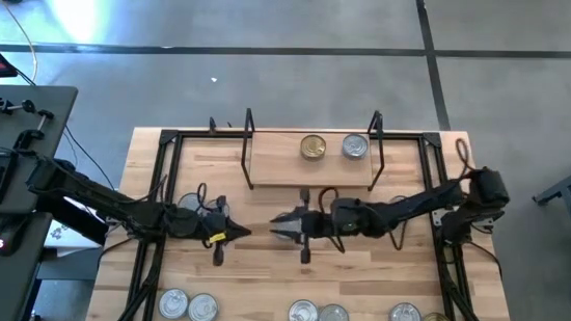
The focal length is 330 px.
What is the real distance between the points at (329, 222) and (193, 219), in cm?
31.4
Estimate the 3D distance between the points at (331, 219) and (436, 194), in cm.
23.3
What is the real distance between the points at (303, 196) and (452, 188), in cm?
32.1
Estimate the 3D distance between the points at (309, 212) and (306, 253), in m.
0.102
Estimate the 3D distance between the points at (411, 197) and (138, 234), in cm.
71.7
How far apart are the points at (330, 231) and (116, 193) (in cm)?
50.6
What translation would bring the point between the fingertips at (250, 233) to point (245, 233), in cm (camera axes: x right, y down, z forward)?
-1.2, -0.2, -1.4
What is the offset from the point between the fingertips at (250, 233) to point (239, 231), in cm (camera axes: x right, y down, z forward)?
-3.0, -0.7, -0.8
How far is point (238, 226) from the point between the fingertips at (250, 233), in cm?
4.1
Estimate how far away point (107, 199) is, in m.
0.755
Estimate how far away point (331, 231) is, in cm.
77.2
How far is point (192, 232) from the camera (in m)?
0.827
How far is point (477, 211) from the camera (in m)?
0.689
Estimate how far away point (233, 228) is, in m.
0.876
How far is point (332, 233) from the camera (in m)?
0.775
